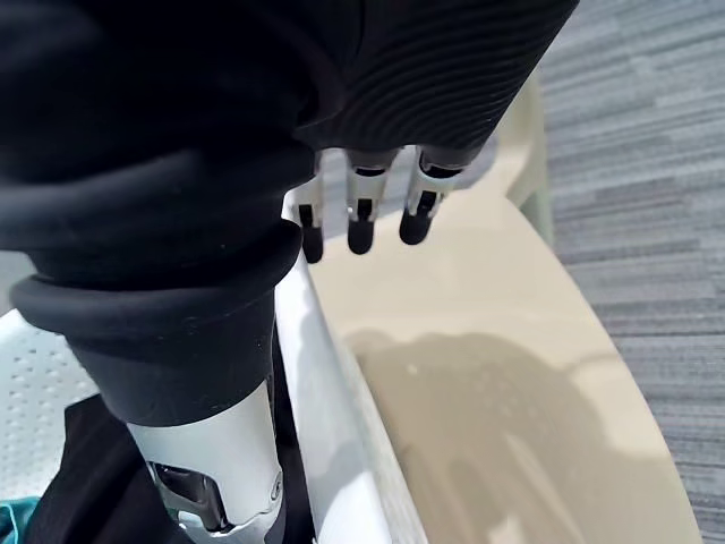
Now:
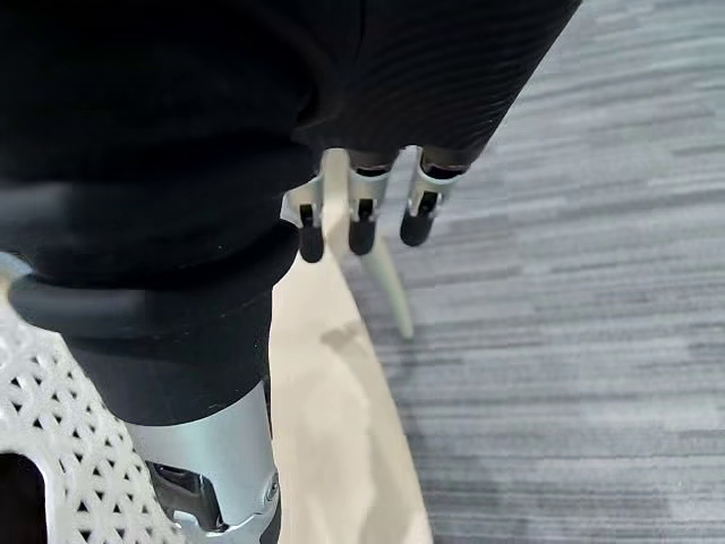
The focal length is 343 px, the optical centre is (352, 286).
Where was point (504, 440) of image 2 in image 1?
[673, 442]
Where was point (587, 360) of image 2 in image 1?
out of view
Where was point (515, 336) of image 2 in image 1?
[690, 322]
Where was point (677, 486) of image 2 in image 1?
out of view
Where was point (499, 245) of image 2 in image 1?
[664, 215]
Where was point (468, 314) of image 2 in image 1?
[623, 296]
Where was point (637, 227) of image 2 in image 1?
out of view
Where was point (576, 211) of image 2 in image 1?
out of view
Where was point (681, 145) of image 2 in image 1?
out of view
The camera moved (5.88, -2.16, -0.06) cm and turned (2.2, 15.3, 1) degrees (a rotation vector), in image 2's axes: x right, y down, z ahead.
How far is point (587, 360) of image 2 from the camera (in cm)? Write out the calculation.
Same point in image 1: out of view, so can't triangulate
Depth ≈ 57.3 cm
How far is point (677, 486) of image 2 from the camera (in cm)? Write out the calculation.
Same point in image 1: out of view, so can't triangulate
Depth ≈ 45.7 cm
